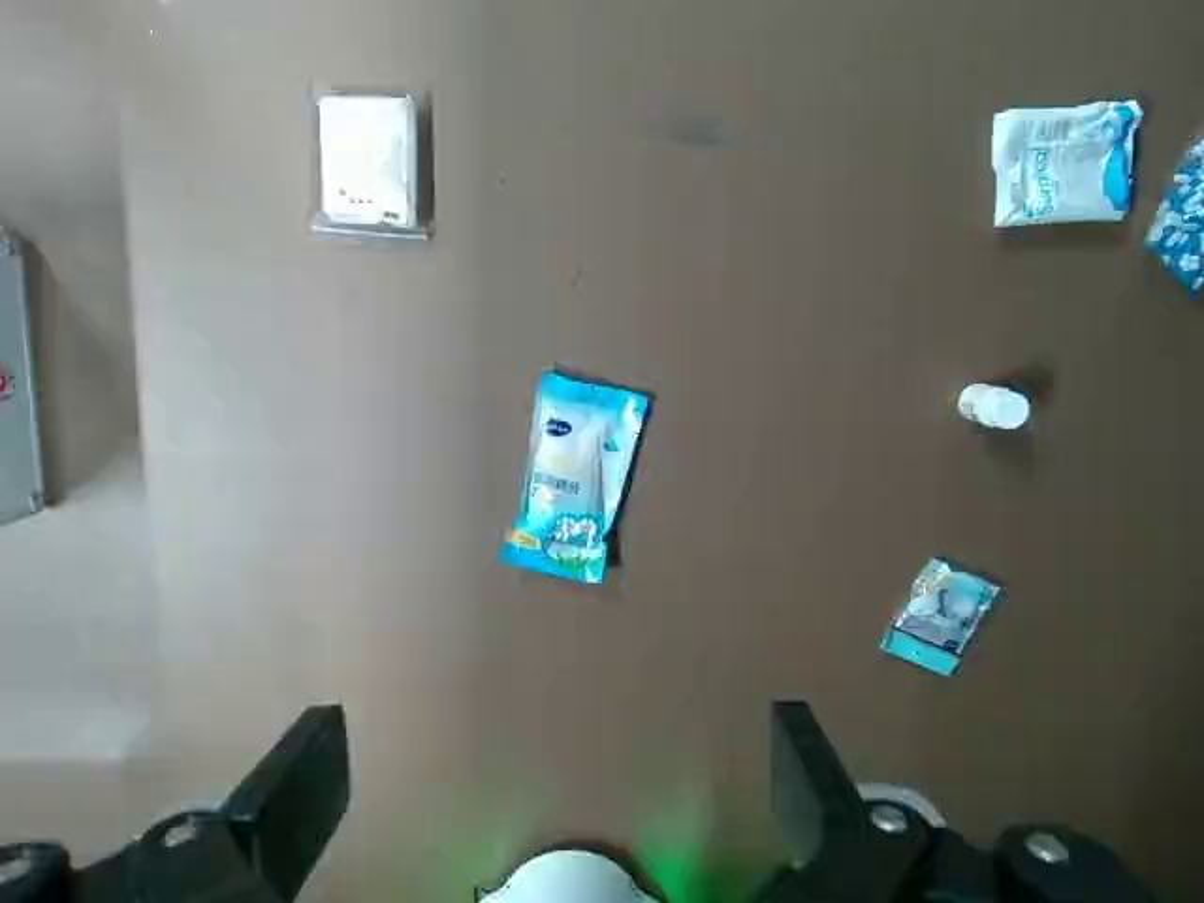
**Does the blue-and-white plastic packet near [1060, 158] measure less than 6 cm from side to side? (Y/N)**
N

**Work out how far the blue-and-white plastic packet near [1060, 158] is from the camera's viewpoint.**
58.3 cm

